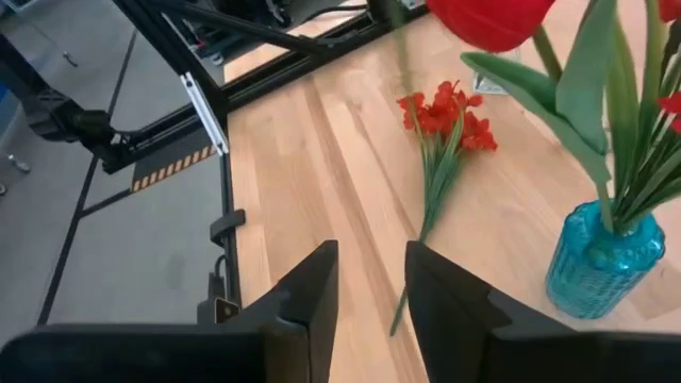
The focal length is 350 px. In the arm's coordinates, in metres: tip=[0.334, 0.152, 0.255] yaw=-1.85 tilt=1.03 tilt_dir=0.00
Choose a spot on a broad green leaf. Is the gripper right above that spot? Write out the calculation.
Broad green leaf: pixel (580, 86)
Going straight down, the gripper lands at: (476, 369)
Offset right in the image: about 0.079 m
Offset up in the image: about 0.060 m
Image right, in the arm's axes = (cos(yaw), sin(yaw)) = (cos(-1.85), sin(-1.85)) = (-0.276, -0.961)
Image up, in the arm's axes = (-sin(yaw), cos(yaw)) = (0.961, -0.276)
Move = offset right * image right + offset up * image up = 0.079 * (-0.276, -0.961) + 0.060 * (0.961, -0.276) = (0.036, -0.092) m
Target = tip + move = (0.334, 0.152) + (0.036, -0.092) = (0.370, 0.060) m
Distance to move = sqrt(0.036^2 + (-0.092)^2) = 0.099 m
Lined up (within 0.02 m)? 0.099 >= 0.02, so no
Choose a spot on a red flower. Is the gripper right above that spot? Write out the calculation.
Red flower: pixel (493, 25)
Going straight down, the gripper lands at: (476, 369)
Offset right in the image: about 0.052 m
Offset up in the image: about 0.063 m
Image right, in the arm's axes = (cos(yaw), sin(yaw)) = (cos(-1.85), sin(-1.85)) = (-0.276, -0.961)
Image up, in the arm's axes = (-sin(yaw), cos(yaw)) = (0.961, -0.276)
Move = offset right * image right + offset up * image up = 0.052 * (-0.276, -0.961) + 0.063 * (0.961, -0.276) = (0.046, -0.067) m
Target = tip + move = (0.334, 0.152) + (0.046, -0.067) = (0.380, 0.085) m
Distance to move = sqrt(0.046^2 + (-0.067)^2) = 0.081 m
Lined up (within 0.02 m)? 0.081 >= 0.02, so no
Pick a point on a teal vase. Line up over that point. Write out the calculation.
Teal vase: pixel (601, 262)
Going straight down, the gripper lands at: (476, 369)
Offset right in the image: about 0.097 m
Offset up in the image: about 0.041 m
Image right, in the arm's axes = (cos(yaw), sin(yaw)) = (cos(-1.85), sin(-1.85)) = (-0.276, -0.961)
Image up, in the arm's axes = (-sin(yaw), cos(yaw)) = (0.961, -0.276)
Move = offset right * image right + offset up * image up = 0.097 * (-0.276, -0.961) + 0.041 * (0.961, -0.276) = (0.013, -0.105) m
Target = tip + move = (0.334, 0.152) + (0.013, -0.105) = (0.347, 0.047) m
Distance to move = sqrt(0.013^2 + (-0.105)^2) = 0.106 m
Already lined up (within 0.02 m)? 0.106 >= 0.02, so no
